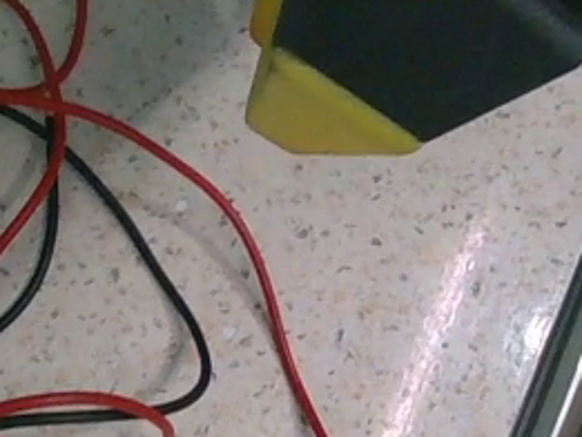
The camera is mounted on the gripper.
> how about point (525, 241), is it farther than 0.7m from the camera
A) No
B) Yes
A
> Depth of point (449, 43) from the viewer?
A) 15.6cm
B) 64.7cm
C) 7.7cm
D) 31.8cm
A
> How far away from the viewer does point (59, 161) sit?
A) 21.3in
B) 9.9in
B
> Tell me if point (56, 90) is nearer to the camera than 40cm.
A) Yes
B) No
A
